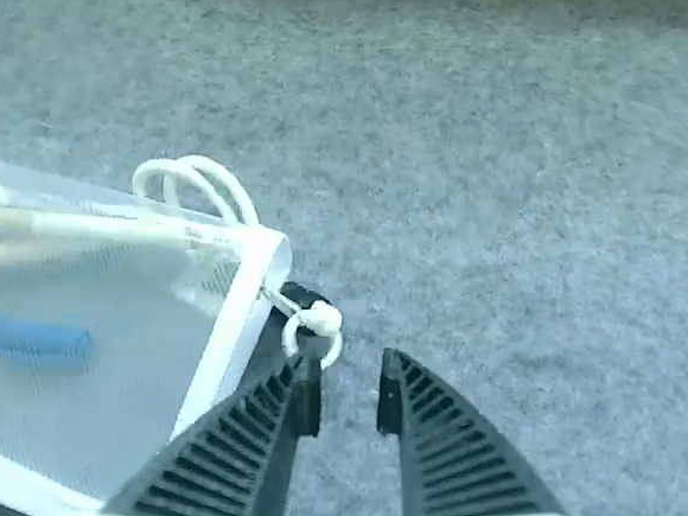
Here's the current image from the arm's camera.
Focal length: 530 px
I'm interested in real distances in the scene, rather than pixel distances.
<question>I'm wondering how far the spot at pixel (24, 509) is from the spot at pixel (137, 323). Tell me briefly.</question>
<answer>Close to 76 mm.</answer>
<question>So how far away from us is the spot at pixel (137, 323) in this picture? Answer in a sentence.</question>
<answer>The spot at pixel (137, 323) sits about 228 mm away.</answer>
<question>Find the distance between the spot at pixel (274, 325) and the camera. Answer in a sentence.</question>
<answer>The depth is 228 mm.</answer>
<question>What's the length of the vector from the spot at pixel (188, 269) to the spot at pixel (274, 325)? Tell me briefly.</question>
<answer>43 mm</answer>
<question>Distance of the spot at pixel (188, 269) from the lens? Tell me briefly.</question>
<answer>Around 224 mm.</answer>
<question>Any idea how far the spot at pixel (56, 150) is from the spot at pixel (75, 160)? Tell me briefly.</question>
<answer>13 mm</answer>
